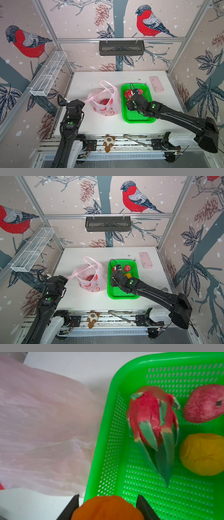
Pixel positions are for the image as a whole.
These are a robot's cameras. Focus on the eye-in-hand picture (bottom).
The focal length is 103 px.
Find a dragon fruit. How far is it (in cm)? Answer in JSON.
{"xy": [152, 418], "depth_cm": 17.9}
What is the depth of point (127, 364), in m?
0.21
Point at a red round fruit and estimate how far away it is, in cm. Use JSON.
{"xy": [207, 402], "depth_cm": 17.5}
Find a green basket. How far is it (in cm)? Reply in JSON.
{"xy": [102, 440], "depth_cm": 19.0}
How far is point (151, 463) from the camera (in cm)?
21.4
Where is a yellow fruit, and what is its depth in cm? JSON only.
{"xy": [205, 454], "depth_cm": 16.1}
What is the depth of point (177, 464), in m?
0.22
